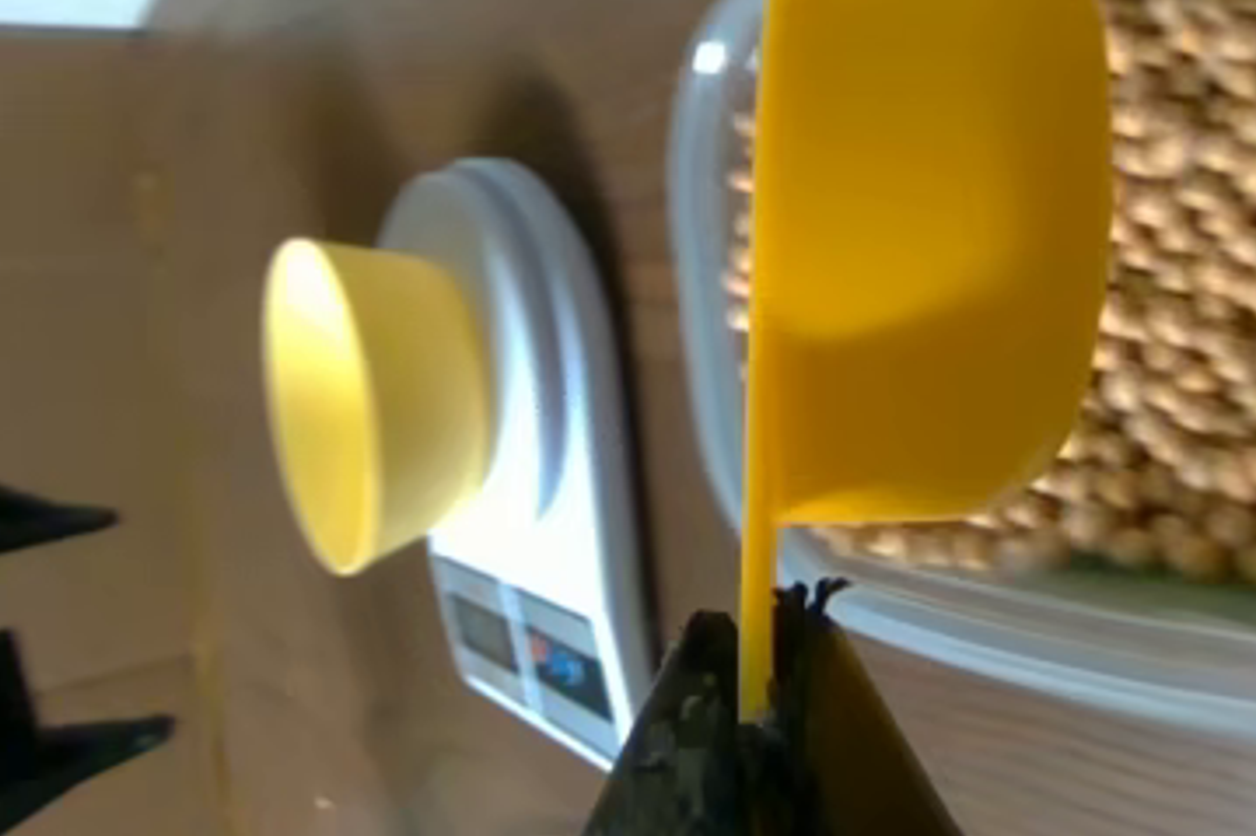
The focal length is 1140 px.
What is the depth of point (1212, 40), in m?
0.158
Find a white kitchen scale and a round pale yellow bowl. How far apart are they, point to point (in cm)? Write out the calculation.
White kitchen scale: pixel (537, 568), depth ≈ 41.5 cm
Round pale yellow bowl: pixel (372, 355), depth ≈ 35.8 cm
Offset across the image ≈ 9.1 cm
Depth offset = 41.5 − 35.8 = 5.7 cm
Distance = √(offset across the image² + depth offset²) = √(9.1² + 5.7²) = 10.7 cm
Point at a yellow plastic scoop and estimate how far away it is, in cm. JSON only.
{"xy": [932, 61], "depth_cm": 9.6}
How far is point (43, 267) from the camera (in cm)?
101.0
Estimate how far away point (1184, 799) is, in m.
0.227
